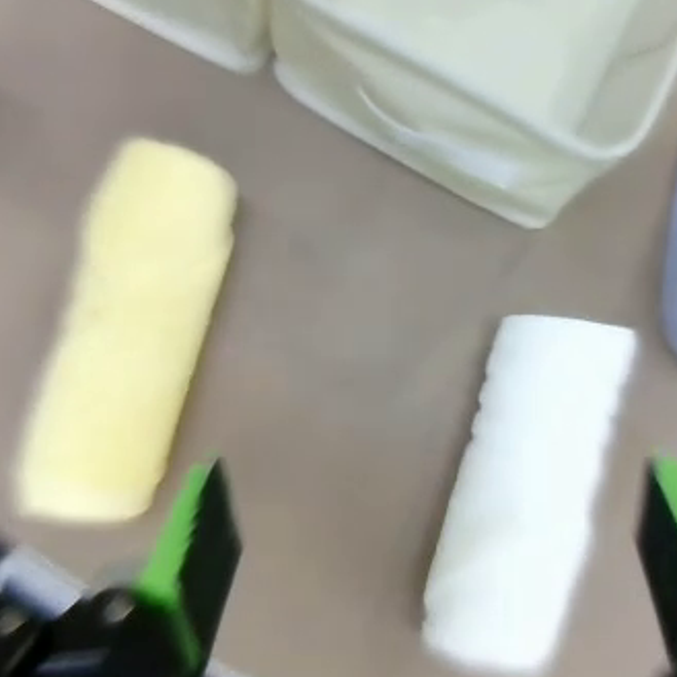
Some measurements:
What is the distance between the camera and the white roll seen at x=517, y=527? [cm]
40.5cm.
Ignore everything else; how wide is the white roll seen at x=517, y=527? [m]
0.080m.
